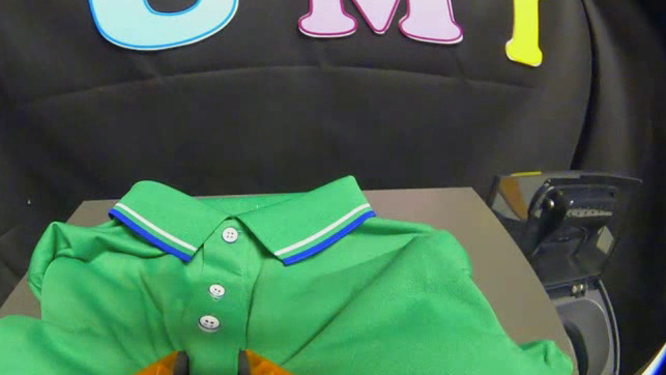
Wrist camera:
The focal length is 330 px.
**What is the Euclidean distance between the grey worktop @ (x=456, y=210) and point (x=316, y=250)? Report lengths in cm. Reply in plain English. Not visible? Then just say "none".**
Estimated: 15.4cm.

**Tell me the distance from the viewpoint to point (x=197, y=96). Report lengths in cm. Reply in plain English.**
61.6cm, roughly.

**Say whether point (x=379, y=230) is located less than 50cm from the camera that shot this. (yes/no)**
Yes

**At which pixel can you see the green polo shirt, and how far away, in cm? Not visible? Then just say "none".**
(x=363, y=316), 16.6cm

